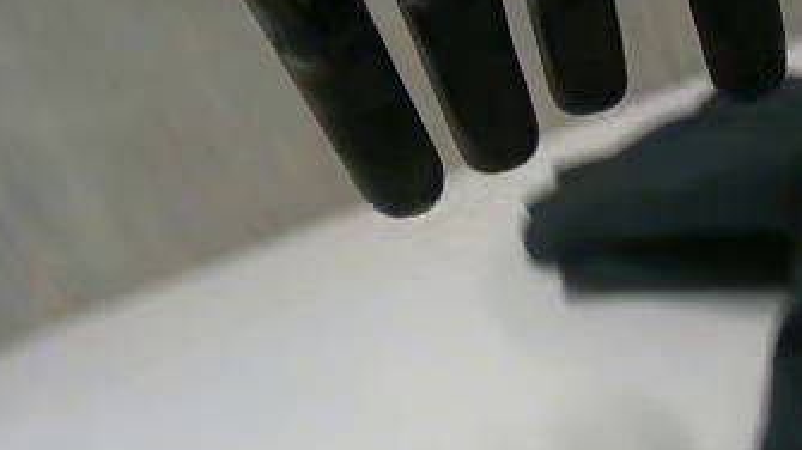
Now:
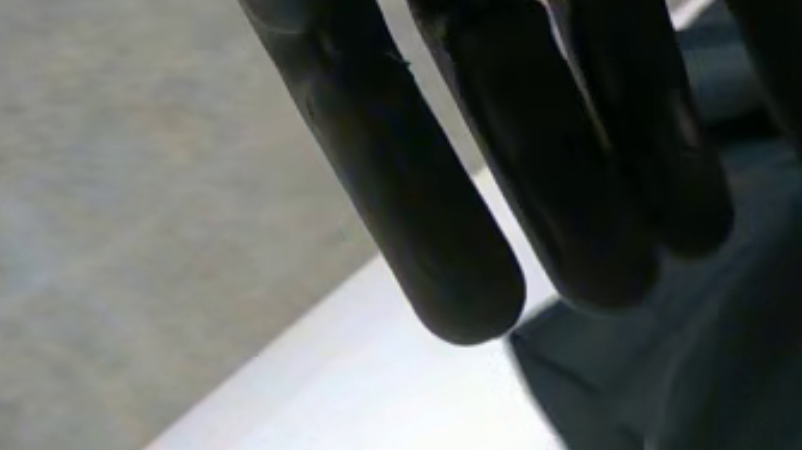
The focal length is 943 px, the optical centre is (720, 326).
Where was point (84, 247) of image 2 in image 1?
[64, 108]
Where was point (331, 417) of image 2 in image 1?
[255, 380]
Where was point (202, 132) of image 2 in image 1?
[224, 33]
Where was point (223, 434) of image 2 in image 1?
[142, 347]
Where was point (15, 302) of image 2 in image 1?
out of view
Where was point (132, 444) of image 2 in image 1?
[48, 317]
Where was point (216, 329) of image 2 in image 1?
[174, 230]
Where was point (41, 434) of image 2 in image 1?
out of view
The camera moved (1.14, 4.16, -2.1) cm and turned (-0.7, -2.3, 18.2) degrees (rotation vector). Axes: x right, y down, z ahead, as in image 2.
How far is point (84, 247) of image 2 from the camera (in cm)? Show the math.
Match in image 1: (64, 108)
Lens distortion: too large to triangulate
Depth: about 63.6 cm
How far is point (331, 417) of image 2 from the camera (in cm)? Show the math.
Match in image 1: (255, 380)
Lens distortion: small
Without the rotation = (255, 380) rotated by (0.7, 2.3, -18.2) degrees = (338, 502)
Shift in y = 502 - 417 = 85 px
Pixels from centre = 502 - 326 = 176 px
Depth = (focal length * move down - pixels from centre * move ahead) / shift = (943 * 4.16 - 176 * (-2.1)) / 85 = (3922.88 - (-369.6)) / 85 = 4292.48 / 85 = 50.5 cm
